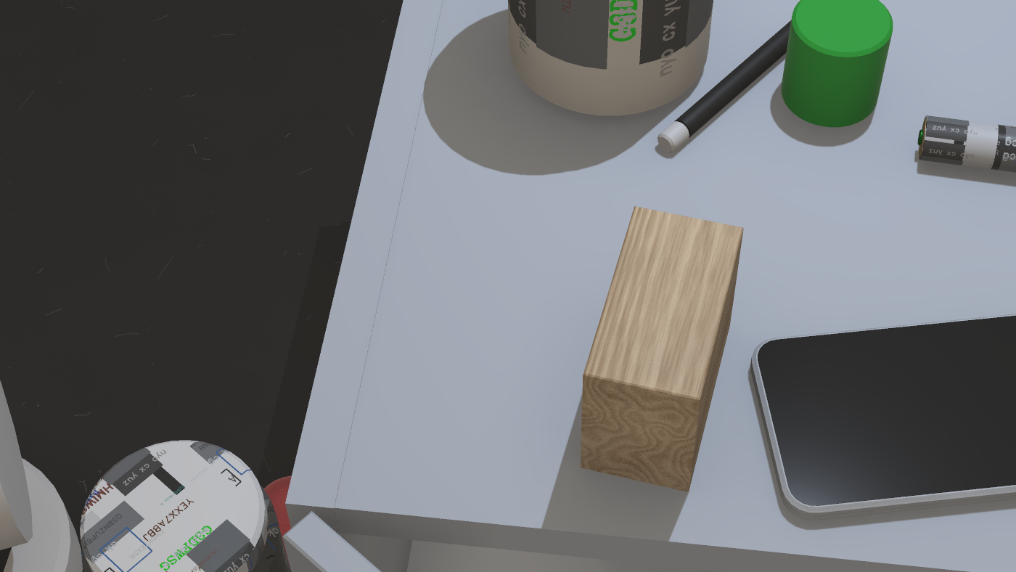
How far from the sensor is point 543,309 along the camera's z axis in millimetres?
665

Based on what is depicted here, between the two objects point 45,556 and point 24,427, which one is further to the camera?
point 24,427

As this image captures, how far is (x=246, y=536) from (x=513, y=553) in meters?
0.18

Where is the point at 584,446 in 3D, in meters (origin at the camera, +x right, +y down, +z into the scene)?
(0.027, 0.056, 0.608)

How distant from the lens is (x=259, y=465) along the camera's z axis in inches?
34.49

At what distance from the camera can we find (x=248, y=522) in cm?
68.6

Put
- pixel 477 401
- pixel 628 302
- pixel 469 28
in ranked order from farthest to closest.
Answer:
pixel 469 28
pixel 477 401
pixel 628 302

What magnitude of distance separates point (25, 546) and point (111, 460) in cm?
8.1

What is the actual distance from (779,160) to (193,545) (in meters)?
0.28

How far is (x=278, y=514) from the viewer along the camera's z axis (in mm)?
811

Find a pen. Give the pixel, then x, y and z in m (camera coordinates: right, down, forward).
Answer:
[725,91], at (0.091, -0.081, 0.722)

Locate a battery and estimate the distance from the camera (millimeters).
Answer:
[968,144], 692 millimeters

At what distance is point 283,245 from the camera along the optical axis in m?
0.96

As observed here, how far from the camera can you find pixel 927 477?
60.6cm

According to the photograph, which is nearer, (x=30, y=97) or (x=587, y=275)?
(x=587, y=275)

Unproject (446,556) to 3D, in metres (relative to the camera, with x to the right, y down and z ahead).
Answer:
(-0.029, 0.129, 0.822)

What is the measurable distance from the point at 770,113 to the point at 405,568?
27.4cm

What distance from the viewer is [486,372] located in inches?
25.49

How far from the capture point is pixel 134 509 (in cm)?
69.1
